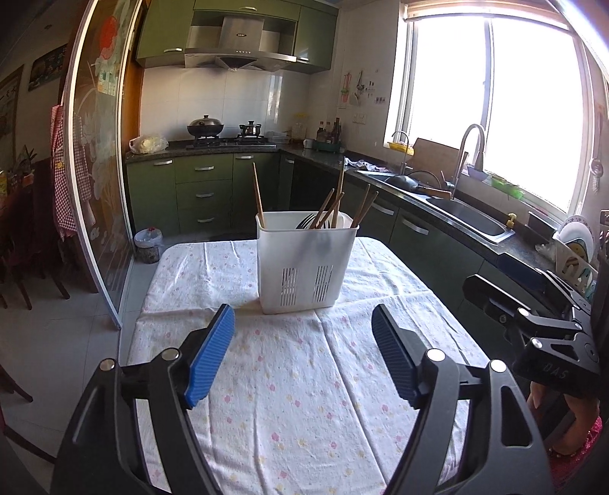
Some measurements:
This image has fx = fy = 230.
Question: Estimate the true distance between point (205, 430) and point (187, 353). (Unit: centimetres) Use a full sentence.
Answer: As the crow flies, point (205, 430) to point (187, 353) is 21.5 cm.

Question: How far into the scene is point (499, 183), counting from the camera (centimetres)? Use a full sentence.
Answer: In this image, the depth of point (499, 183) is roughly 86.9 cm.

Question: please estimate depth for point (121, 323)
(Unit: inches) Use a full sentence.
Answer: In camera coordinates, point (121, 323) has a depth of 39.9 in.

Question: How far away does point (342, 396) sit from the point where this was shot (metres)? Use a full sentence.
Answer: Along the camera's viewing axis, point (342, 396) is 0.261 m out.

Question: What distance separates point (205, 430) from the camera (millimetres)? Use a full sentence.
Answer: The camera sees point (205, 430) at a depth of 194 mm.

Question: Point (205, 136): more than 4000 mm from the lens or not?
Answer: no

